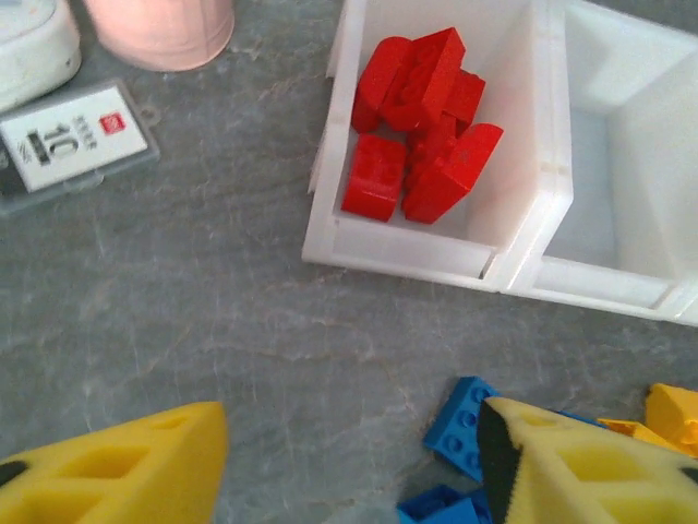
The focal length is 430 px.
Before approaching the red legos near (420, 121), how far must I move horizontally and vertically to be lined up? Reply in plain English.
Go 4.2 cm right and 3.6 cm up.
Which direction, left or right, aligns the end effector with the containers near (404, 251)? Reply in plain English.
I'd say right.
After a 15 cm push forward along its pointing axis, is the end effector still shy of the red legos near (420, 121)? Yes or no?
Yes.
Camera distance of the containers near (404, 251)? Reply in plain English.
Around 23.7 cm.
